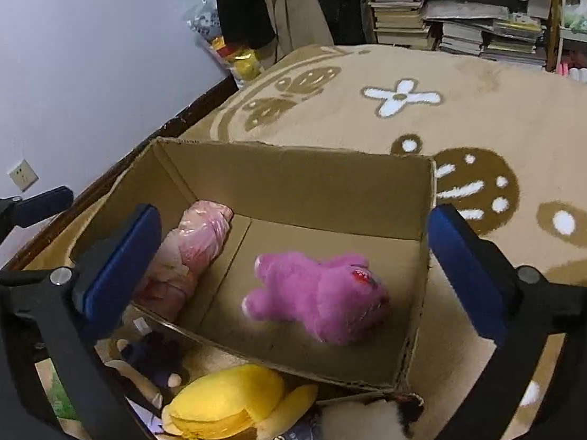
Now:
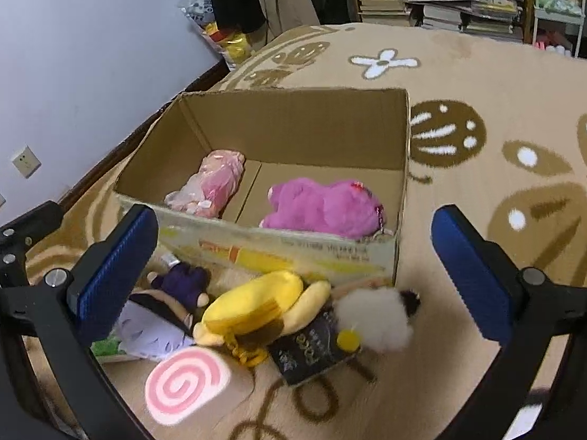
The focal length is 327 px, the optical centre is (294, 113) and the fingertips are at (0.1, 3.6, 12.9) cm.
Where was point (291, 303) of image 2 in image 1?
[267, 413]
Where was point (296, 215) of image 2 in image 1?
[285, 301]
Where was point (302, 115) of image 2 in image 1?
[298, 175]
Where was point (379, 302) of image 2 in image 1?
[372, 418]
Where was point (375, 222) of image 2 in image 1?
[379, 316]
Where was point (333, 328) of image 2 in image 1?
[317, 437]
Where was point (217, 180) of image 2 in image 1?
[196, 242]
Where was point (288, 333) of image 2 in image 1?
out of view
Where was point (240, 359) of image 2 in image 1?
out of view
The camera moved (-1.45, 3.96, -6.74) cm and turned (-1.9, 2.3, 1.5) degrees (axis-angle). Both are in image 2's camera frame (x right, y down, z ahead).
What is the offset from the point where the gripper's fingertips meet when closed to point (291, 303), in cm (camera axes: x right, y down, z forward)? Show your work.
Match in image 1: (267, 413)
Lens distortion: too large to triangulate
Estimated depth ≈ 20.4 cm
Right of the camera ≈ -0.2 cm
Down from the camera ≈ 13.5 cm
Offset = (right, down, depth) − fingertips = (-0.2, 13.5, 20.4) − (0.1, 3.6, 12.9) = (-0.3, 9.9, 7.5) cm
If I closed now, would that point be between the fingertips? no
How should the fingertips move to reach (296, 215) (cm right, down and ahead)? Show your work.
Match in image 1: (285, 301)
Lens distortion: too large to triangulate
Estimated depth ≈ 28.2 cm
Right of the camera ≈ 0.2 cm
Down from the camera ≈ 9.1 cm
Offset = (right, down, depth) − fingertips = (0.2, 9.1, 28.2) − (0.1, 3.6, 12.9) = (0.1, 5.5, 15.3) cm
If I closed now, would that point be between the fingertips? no
